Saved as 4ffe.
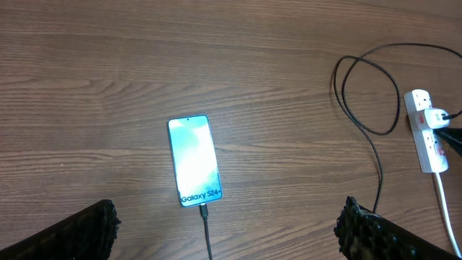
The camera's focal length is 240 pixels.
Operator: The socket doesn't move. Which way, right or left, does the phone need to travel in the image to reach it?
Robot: right
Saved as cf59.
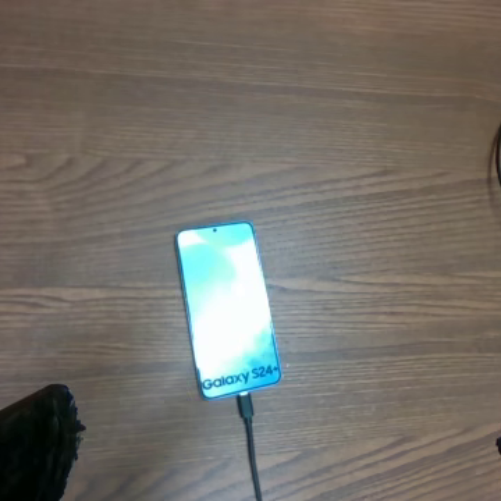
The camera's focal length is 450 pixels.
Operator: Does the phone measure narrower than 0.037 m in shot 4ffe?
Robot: no
